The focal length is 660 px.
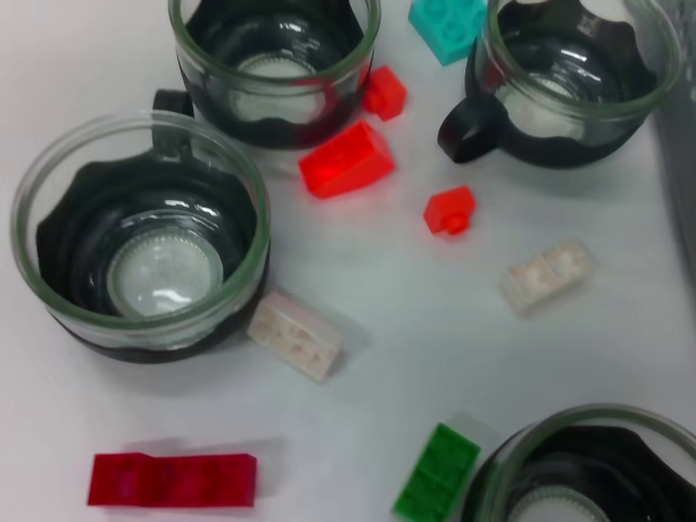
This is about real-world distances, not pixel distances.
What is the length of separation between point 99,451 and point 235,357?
2.06 inches

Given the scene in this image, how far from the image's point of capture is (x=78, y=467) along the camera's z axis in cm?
21.3

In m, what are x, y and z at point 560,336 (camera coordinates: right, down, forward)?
(0.077, 0.027, 0.248)

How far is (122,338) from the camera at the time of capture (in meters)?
0.196

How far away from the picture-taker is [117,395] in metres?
0.223

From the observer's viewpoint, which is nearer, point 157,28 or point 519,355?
point 519,355

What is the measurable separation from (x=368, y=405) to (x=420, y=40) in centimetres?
16.9

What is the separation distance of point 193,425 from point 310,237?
0.267 ft

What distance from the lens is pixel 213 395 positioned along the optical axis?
0.743 feet

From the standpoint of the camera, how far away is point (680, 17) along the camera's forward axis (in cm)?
27.2

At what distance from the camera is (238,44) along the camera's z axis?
0.896 feet

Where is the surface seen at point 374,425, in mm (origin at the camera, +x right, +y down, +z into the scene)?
(7, 56, 227)

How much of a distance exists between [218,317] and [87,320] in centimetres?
3.7

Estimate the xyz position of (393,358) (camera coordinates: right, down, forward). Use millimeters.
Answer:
(14, 34, 238)

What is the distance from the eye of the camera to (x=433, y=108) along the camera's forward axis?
0.940ft

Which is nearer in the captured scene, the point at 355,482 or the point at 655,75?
the point at 355,482

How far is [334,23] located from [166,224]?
105 mm

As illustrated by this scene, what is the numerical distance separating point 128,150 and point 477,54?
13.4 cm

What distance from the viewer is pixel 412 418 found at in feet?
0.754

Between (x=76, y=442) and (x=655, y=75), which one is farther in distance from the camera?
(x=655, y=75)

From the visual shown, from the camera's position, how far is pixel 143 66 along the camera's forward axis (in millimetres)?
282
